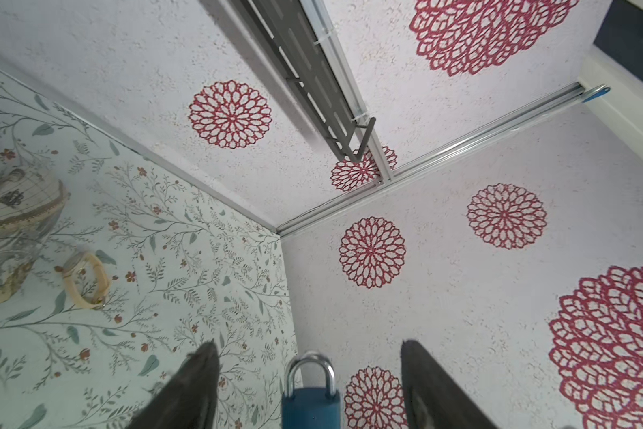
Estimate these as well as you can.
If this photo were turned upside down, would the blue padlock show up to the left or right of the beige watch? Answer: Left.
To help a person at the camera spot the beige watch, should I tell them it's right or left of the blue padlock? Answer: Left.
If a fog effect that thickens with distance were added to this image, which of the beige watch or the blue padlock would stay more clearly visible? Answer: The blue padlock.
